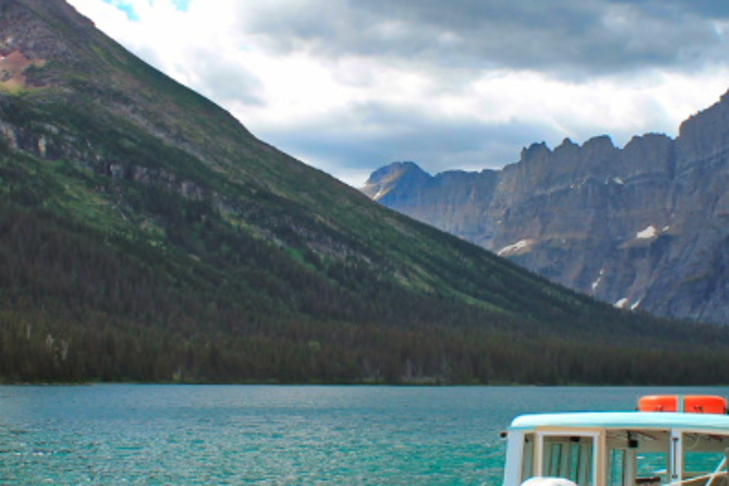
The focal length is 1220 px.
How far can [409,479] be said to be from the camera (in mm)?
71383

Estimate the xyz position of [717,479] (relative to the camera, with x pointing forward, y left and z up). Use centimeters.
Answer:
(3039, -875, -587)

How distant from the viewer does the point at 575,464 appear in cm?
3021

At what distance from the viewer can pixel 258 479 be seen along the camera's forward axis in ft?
229

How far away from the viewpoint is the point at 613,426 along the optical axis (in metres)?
28.8

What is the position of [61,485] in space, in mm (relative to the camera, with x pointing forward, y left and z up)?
(64992, 15899, -12721)

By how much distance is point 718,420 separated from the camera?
2854 cm

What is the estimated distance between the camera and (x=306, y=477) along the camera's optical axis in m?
71.7

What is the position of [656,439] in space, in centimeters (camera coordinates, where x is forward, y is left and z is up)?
(2947, -703, -472)

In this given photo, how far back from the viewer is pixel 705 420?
93.7ft

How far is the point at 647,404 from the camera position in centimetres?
3209

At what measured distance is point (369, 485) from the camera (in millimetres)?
68089
